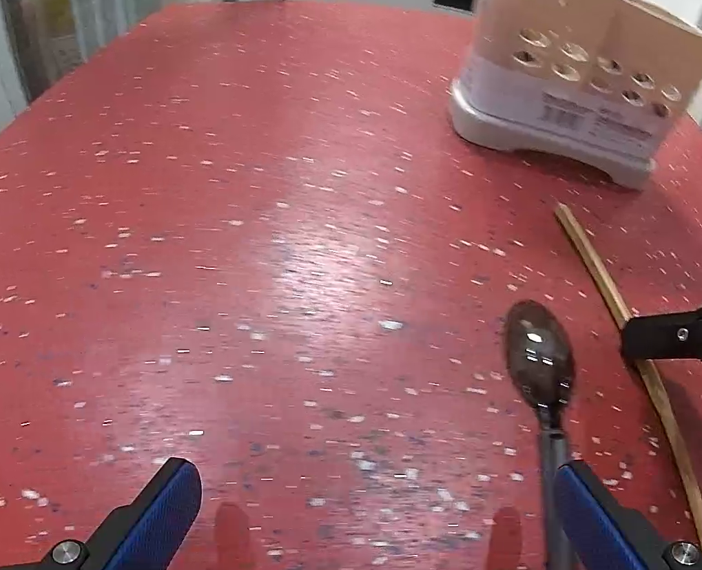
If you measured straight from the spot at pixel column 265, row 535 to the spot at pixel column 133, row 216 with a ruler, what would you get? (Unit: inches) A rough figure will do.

Looks like 7 inches.

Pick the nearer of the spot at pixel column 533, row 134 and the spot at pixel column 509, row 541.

Going with the spot at pixel column 509, row 541.

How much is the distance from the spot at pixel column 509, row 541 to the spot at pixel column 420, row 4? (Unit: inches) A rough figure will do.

81 inches

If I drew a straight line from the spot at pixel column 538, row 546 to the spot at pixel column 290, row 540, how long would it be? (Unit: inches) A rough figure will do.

It's about 3 inches.

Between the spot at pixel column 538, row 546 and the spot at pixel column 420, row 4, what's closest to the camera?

Closer: the spot at pixel column 538, row 546

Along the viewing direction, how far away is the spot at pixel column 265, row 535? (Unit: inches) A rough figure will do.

It's roughly 4 inches from the lens.

